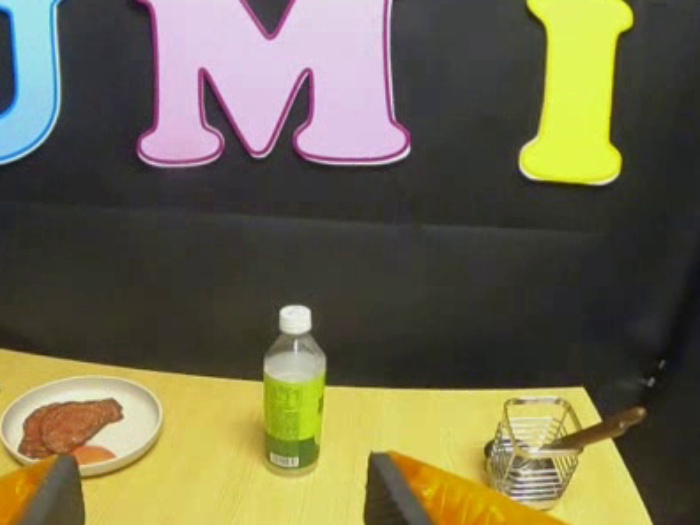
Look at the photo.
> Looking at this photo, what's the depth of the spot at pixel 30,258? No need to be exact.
79 cm
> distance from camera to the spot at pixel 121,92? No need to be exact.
69 cm
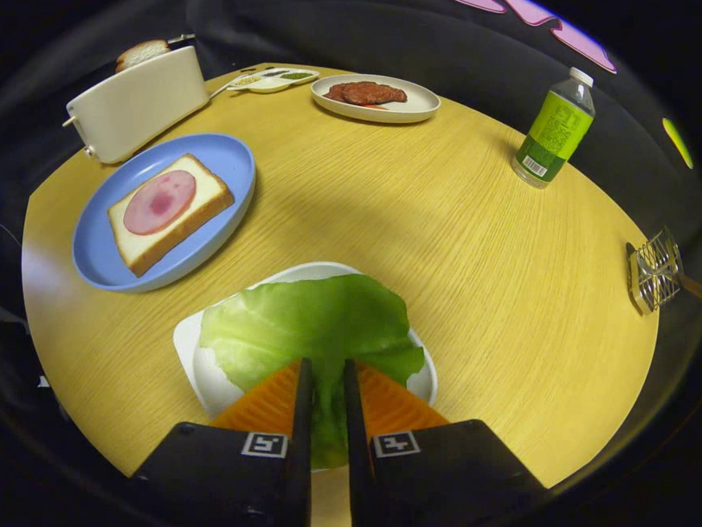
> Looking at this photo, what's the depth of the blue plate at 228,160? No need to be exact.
23 cm
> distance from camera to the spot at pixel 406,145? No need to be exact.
28 cm
